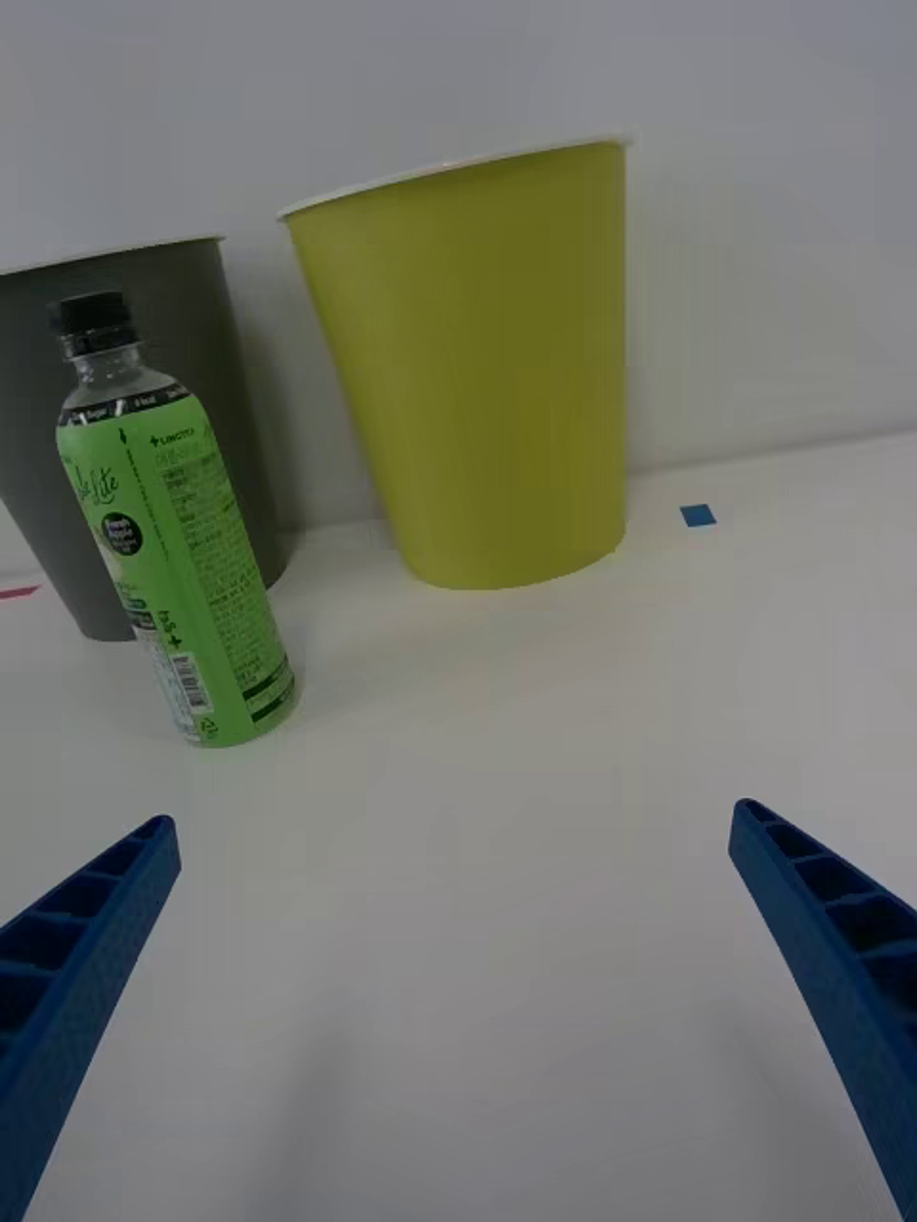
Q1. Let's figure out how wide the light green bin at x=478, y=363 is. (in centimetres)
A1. 16.9 centimetres

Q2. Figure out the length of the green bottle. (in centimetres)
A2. 20.8 centimetres

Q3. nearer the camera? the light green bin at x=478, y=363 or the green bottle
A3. the green bottle

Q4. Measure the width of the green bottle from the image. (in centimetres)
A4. 6.3 centimetres

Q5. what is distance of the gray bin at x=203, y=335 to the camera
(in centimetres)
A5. 45.8 centimetres

